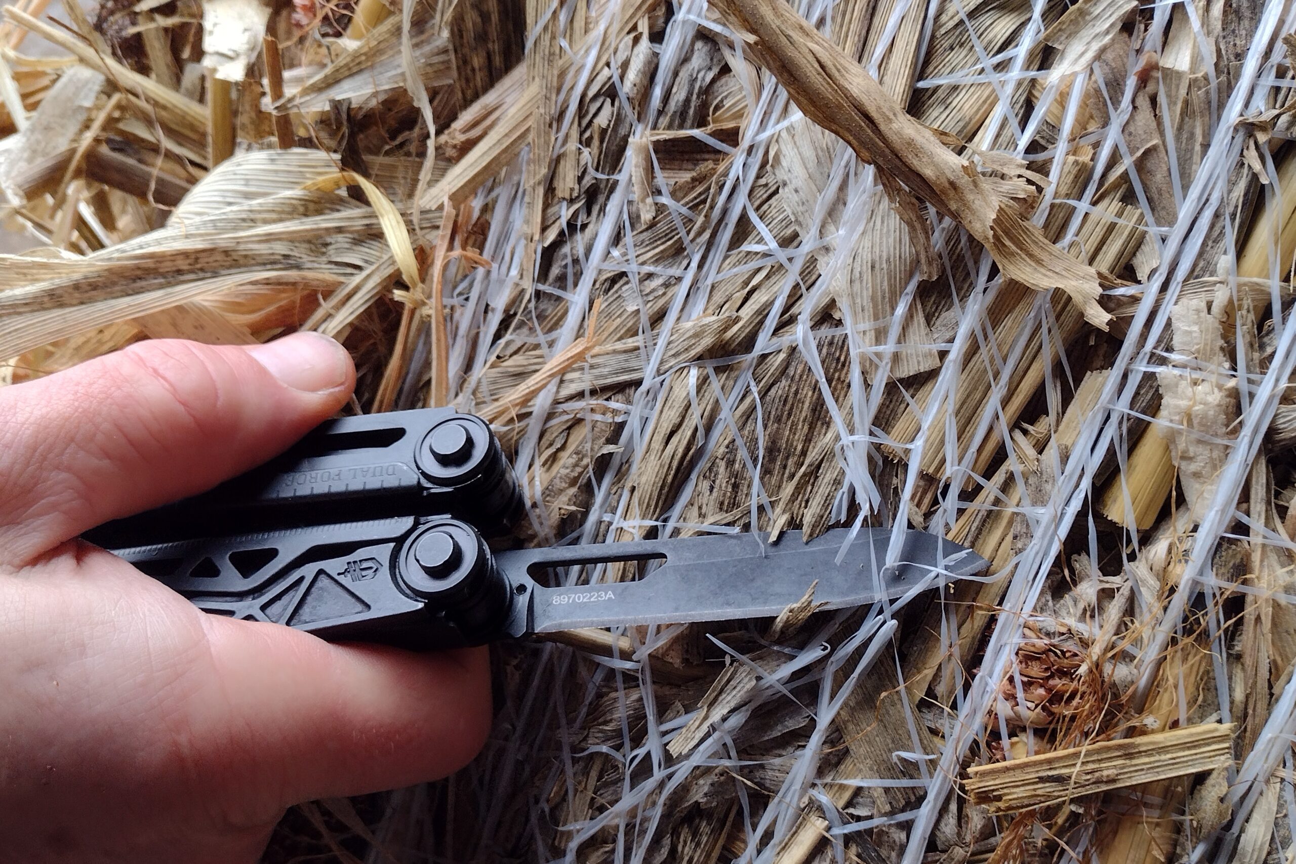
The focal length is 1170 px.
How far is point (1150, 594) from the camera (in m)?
0.180
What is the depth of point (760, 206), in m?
0.206
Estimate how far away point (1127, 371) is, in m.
0.185
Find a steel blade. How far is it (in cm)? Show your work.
Location: (737, 575)
Opposite edges: (504, 571), (982, 560)
Size in pixels = √((982 - 504)² + (571 - 560)²) = 478 px
Physical size ≈ 8.0 cm
Distance = focal length × physical size / size in pixels = 1170 × 8.0 / 478 = 19.6 cm
